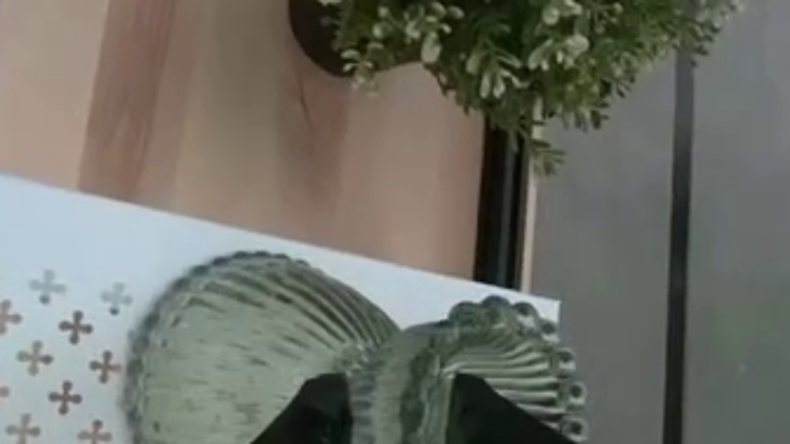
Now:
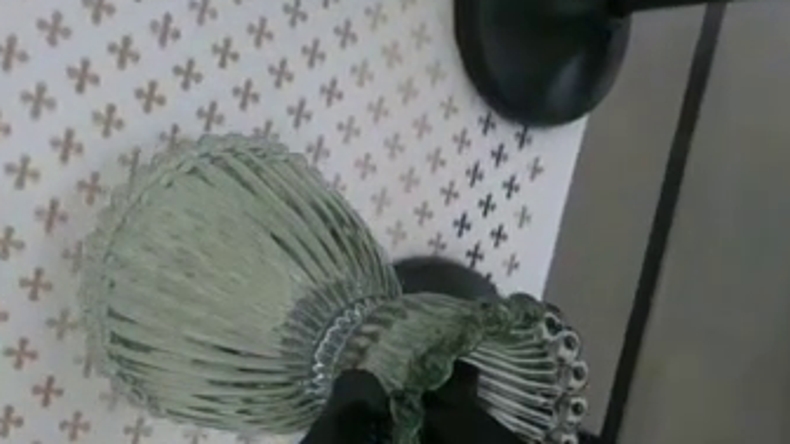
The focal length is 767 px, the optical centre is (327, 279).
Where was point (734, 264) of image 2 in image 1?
[758, 406]
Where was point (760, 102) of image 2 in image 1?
[746, 243]
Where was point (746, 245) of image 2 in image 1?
[765, 385]
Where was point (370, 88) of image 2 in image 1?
out of view
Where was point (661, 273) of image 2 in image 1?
[685, 429]
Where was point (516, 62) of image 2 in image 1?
out of view
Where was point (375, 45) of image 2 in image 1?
out of view
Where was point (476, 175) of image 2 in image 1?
out of view
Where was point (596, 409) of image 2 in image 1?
out of view
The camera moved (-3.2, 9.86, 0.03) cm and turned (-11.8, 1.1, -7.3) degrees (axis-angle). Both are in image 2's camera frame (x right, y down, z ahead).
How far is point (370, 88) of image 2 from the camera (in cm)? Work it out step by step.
Match in image 1: out of view, so can't triangulate
Estimated depth ~ 21.4 cm
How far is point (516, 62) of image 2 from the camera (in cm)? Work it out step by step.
Match in image 1: out of view, so can't triangulate
Estimated depth ~ 22.6 cm
